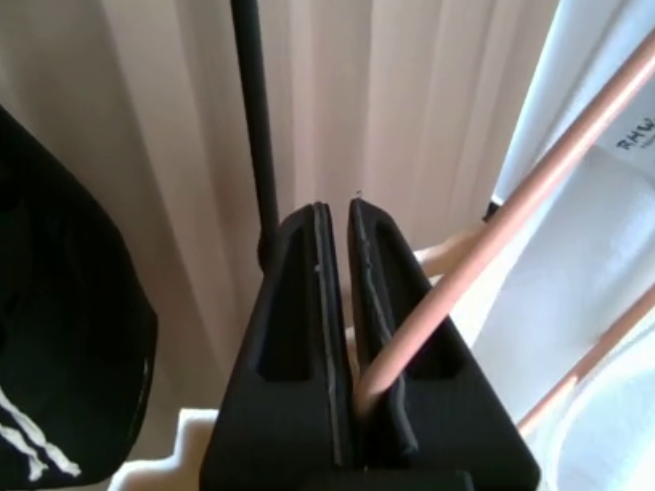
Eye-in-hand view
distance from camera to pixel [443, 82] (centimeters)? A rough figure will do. Around 104 centimeters
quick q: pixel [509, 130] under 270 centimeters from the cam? Yes
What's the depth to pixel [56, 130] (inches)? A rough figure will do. Around 23 inches
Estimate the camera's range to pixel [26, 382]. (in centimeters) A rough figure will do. Around 40 centimeters
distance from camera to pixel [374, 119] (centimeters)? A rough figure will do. Around 96 centimeters
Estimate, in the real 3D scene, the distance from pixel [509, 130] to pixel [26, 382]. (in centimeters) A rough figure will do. Around 128 centimeters
